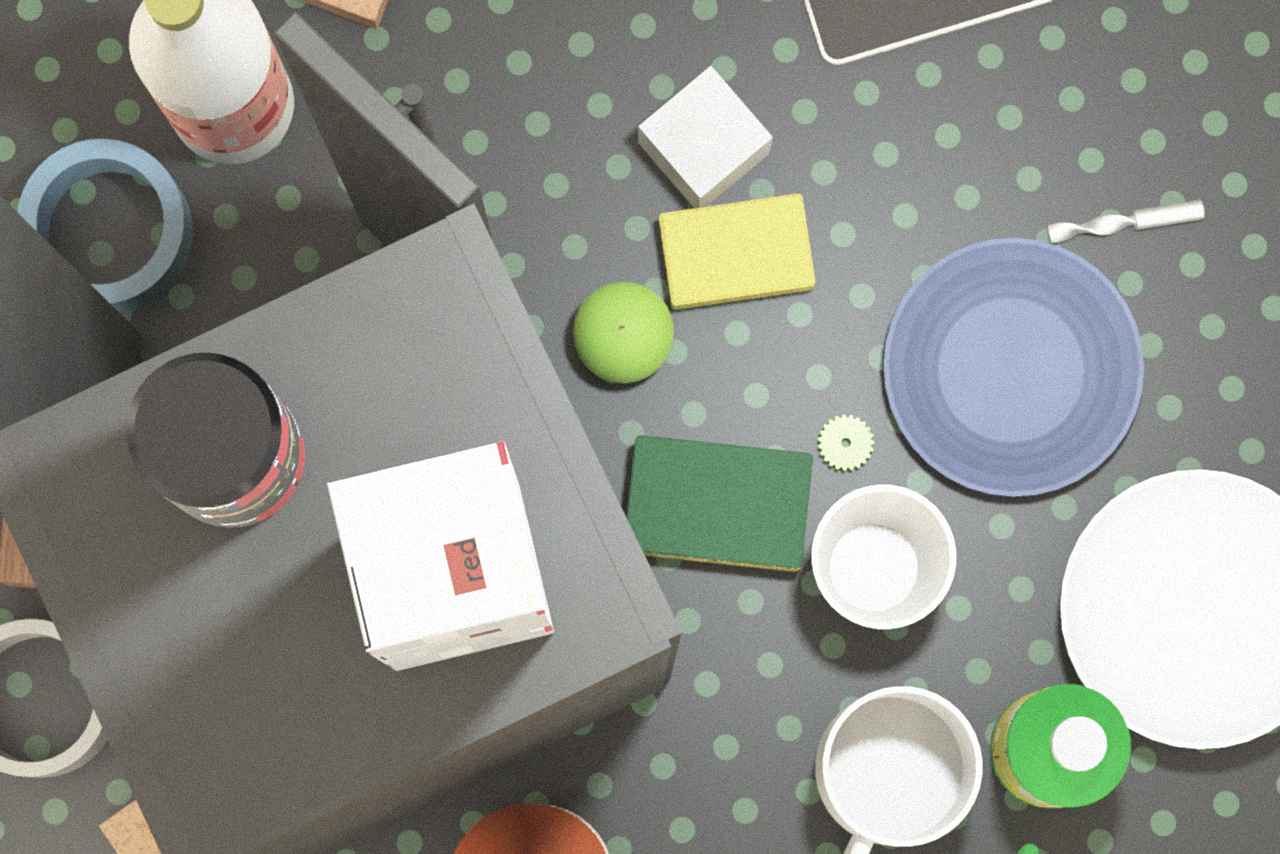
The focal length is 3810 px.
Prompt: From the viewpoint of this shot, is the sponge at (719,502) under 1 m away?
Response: Nope

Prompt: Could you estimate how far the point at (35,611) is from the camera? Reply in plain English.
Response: The camera sees the point at (35,611) at a depth of 2.29 m.

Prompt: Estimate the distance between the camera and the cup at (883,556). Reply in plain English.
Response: The camera sees the cup at (883,556) at a depth of 2.29 m.

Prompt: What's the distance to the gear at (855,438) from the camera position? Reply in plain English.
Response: Relative to the camera, the gear at (855,438) sits at a depth of 2.30 m.

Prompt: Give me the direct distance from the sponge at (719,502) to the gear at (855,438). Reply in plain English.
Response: In the real scene, the sponge at (719,502) and the gear at (855,438) are separated by 0.09 m, point to point.

